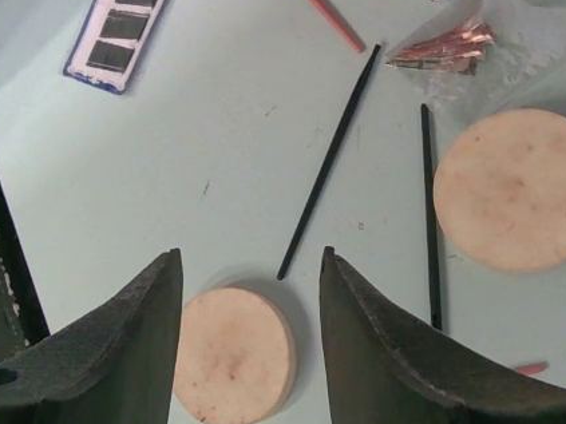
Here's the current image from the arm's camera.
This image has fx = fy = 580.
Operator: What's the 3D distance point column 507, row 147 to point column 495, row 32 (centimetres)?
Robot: It comes to 7.8 cm.
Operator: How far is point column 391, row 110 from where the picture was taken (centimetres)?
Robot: 36.7 cm.
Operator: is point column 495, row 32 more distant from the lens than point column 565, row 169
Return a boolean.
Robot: True
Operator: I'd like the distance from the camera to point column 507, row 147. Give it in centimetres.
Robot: Point column 507, row 147 sits about 31.9 cm away.
